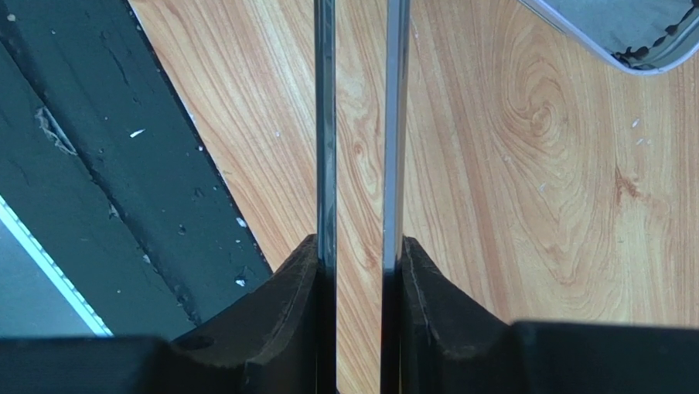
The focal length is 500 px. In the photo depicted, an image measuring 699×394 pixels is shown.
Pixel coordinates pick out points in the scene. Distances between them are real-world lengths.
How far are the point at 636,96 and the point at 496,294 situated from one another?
13.7 centimetres

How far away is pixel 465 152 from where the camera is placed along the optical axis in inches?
10.04

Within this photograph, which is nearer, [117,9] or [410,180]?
[117,9]

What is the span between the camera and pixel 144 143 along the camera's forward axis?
25.6 centimetres

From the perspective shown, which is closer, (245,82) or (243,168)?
(245,82)

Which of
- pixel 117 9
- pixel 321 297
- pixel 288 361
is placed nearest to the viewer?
pixel 288 361

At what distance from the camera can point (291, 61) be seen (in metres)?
0.233

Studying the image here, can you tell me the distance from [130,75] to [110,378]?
23.4 centimetres

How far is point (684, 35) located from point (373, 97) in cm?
12.8

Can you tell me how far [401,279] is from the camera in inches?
4.05

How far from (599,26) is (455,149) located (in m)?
0.085

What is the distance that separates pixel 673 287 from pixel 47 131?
1.186 feet

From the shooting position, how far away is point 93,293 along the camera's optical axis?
0.307 m

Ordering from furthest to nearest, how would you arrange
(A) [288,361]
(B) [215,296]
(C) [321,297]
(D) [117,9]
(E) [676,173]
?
1. (B) [215,296]
2. (E) [676,173]
3. (D) [117,9]
4. (C) [321,297]
5. (A) [288,361]

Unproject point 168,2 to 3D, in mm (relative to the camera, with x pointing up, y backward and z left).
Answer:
(87, -221, 81)

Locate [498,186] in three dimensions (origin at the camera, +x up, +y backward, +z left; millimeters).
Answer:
(6, -265, -80)

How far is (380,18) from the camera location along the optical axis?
0.726 ft

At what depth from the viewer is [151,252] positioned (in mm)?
291

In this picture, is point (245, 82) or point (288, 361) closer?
point (288, 361)

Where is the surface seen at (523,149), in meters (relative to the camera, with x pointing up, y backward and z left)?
(0.025, -0.253, -0.089)

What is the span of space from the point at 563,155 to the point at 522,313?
111 millimetres

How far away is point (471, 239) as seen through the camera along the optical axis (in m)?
0.284

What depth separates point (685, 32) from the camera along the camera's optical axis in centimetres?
17.2
